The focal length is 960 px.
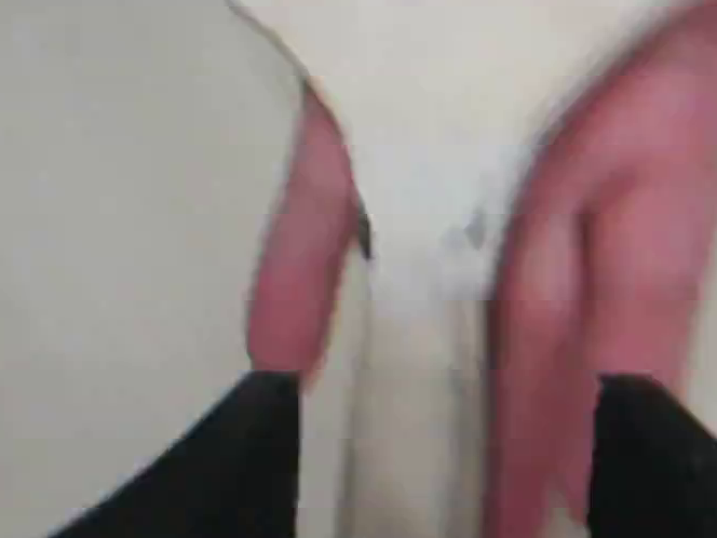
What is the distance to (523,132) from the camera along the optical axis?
14.8cm

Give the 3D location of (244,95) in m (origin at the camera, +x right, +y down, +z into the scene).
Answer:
(-0.039, -0.060, 0.337)

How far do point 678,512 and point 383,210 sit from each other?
0.08 metres

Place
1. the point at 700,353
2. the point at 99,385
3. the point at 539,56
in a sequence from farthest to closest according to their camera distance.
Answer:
the point at 99,385
the point at 700,353
the point at 539,56

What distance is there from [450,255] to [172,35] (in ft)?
0.77

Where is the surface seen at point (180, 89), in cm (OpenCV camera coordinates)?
(-6.3, -6.4, 34.5)

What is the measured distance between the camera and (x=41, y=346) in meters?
0.32

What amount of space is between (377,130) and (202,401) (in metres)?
0.17

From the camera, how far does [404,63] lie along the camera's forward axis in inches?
6.02

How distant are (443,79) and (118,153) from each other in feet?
0.70

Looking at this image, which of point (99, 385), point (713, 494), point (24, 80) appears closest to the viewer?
point (713, 494)

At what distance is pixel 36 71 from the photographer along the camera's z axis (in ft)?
1.20

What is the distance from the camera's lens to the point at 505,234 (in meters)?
0.15

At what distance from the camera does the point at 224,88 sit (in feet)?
1.12

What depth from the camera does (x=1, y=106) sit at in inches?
14.36

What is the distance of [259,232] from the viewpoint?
0.32 metres

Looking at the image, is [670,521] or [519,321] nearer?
[670,521]

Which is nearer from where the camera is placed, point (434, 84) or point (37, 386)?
point (434, 84)

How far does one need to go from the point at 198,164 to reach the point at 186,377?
0.243ft

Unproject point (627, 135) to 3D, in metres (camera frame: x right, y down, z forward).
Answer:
(0.042, -0.021, 0.149)

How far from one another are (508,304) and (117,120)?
0.766ft

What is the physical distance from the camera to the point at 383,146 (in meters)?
0.15

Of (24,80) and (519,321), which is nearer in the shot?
(519,321)
